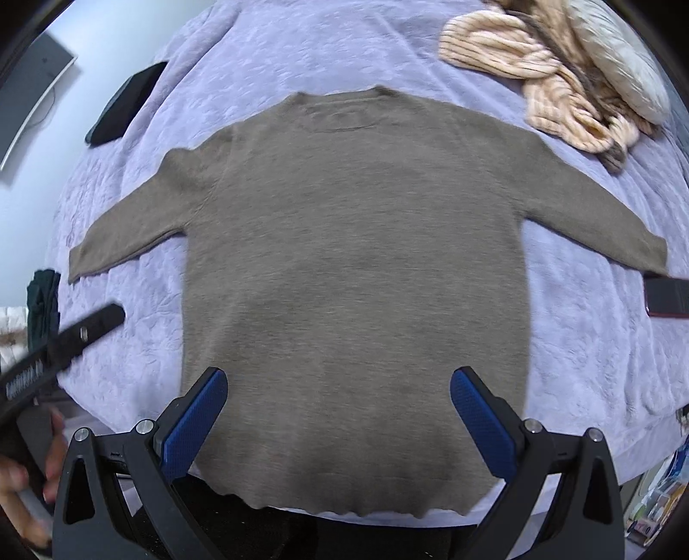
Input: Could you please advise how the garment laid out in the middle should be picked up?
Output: Gently, without stretching the knit
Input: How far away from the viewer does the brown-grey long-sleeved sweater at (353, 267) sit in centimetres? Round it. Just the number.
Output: 27
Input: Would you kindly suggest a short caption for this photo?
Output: Sweater spread out, ready to fold
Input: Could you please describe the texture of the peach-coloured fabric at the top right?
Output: It looks soft and plush, with raised ribs running along it.
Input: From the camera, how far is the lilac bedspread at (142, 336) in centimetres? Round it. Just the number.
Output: 30
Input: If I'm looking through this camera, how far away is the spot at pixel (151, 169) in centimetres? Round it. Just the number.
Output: 35
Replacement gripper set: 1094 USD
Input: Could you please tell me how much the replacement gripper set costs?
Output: The replacement gripper set costs 1094 USD.
